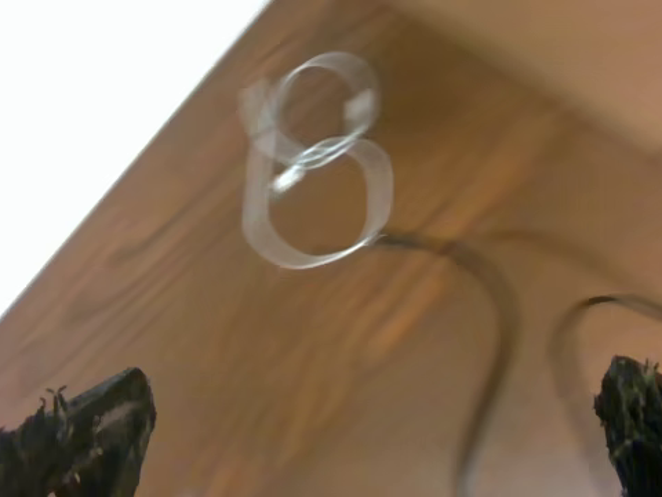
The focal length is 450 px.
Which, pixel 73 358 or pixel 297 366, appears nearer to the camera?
pixel 297 366

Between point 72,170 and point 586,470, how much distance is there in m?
0.536

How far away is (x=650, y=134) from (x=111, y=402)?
396mm

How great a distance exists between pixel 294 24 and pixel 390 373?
0.374 metres

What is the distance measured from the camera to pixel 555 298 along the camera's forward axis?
0.331 meters

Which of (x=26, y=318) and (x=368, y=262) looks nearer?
(x=368, y=262)

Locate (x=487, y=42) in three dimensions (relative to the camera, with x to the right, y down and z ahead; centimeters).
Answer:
(14.3, -18.8, 39.5)

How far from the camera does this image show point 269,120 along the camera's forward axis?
467 millimetres

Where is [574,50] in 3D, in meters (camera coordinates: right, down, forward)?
(0.208, -0.169, 0.363)

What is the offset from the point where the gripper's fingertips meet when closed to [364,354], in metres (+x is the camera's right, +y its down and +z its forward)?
(0.022, 0.054, 0.282)

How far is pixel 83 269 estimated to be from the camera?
513mm

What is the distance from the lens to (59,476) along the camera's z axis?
74 mm

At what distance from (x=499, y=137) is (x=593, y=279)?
140 mm

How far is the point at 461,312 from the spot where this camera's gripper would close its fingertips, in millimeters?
279

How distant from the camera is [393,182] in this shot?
40.1 centimetres

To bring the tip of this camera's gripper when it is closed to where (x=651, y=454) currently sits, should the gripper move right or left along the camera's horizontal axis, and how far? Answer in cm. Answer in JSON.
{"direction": "right", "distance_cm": 5.2}

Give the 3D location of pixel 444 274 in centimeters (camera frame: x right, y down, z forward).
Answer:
(9.5, 2.1, 36.6)

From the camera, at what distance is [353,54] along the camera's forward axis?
0.446 metres

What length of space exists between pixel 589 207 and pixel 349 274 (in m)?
0.203

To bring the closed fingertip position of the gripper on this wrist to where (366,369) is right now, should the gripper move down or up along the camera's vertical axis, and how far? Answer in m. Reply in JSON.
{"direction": "down", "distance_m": 0.067}

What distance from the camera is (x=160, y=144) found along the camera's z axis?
513 millimetres

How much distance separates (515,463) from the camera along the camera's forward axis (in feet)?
1.044

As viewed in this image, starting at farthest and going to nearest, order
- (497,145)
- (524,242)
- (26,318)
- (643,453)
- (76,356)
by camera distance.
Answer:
(26,318) > (76,356) > (497,145) > (524,242) > (643,453)

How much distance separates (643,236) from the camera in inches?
12.48

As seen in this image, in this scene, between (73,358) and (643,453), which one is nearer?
(643,453)

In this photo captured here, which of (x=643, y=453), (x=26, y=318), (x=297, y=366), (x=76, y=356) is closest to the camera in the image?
(x=643, y=453)

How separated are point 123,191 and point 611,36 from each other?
507 mm
